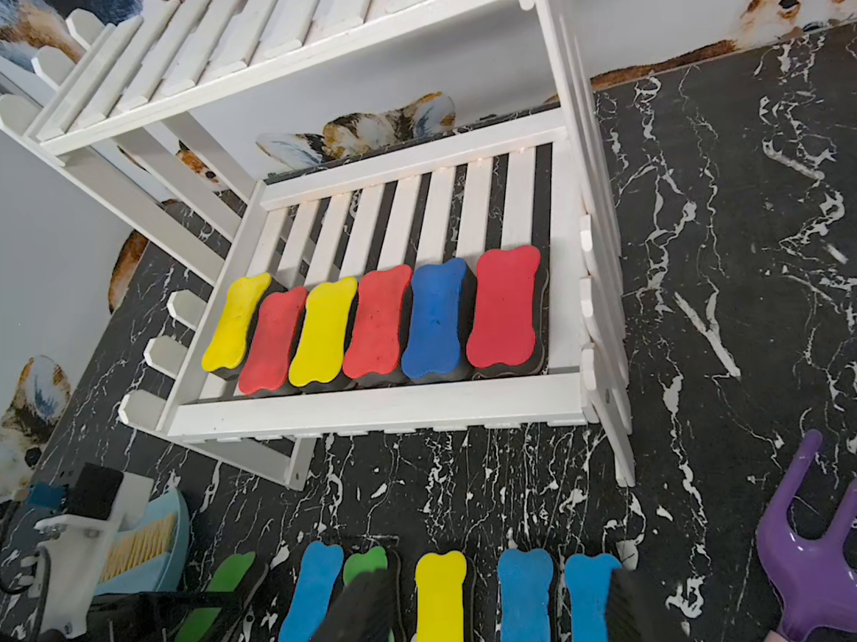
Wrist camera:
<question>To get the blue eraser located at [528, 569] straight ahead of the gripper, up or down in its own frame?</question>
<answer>down</answer>
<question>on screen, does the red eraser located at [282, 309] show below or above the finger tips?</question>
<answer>above</answer>
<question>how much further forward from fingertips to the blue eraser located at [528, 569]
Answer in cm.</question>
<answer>15.9 cm</answer>
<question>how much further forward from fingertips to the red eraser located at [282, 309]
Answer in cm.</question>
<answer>23.3 cm</answer>
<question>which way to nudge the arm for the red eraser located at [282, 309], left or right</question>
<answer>left</answer>
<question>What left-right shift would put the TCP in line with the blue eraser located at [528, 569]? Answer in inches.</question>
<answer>0.7 in to the right</answer>
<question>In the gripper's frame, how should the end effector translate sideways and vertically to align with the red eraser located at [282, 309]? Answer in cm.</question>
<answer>14.7 cm to the left / 5.7 cm down</answer>
